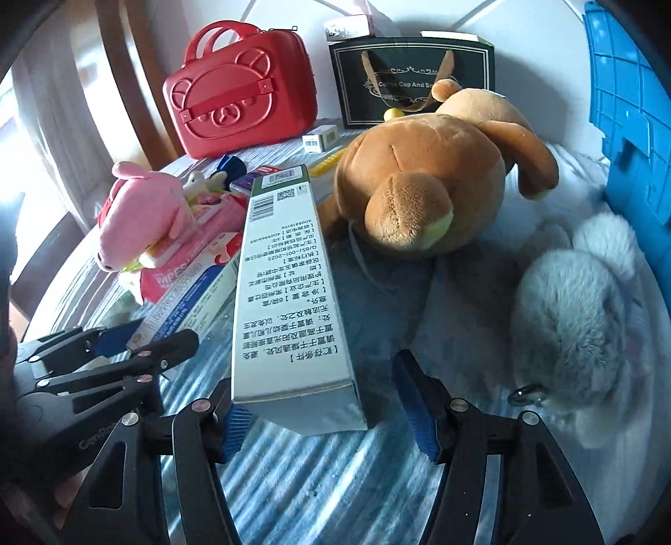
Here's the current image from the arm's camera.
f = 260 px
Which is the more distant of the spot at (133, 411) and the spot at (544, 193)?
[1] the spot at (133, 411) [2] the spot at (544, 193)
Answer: [2]
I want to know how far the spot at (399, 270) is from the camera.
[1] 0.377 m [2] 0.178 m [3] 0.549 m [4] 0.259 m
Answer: [2]
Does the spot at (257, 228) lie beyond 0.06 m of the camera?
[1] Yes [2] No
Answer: [1]
